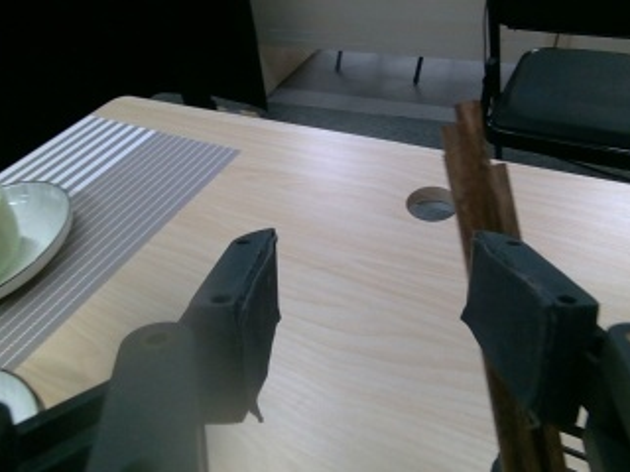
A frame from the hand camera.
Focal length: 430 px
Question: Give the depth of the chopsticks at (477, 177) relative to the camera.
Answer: 11.4 cm

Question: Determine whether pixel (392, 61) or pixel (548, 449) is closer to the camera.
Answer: Pixel (548, 449)

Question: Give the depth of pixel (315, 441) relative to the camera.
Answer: 27.4 cm

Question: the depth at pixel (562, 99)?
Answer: 86.3 cm

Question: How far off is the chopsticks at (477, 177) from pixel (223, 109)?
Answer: 181.4 cm

